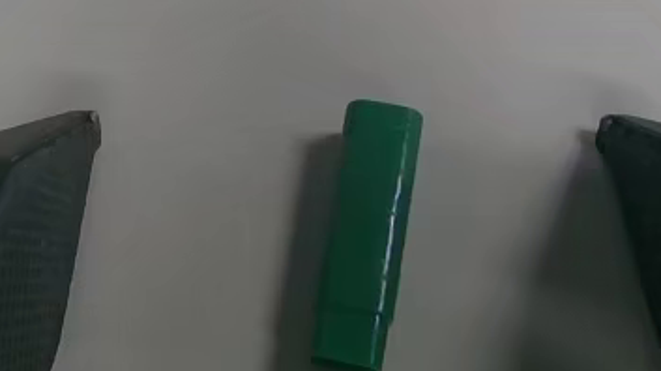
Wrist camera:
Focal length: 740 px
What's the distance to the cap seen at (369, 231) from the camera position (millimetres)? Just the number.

87

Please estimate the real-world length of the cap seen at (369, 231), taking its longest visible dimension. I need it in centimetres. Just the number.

3.2

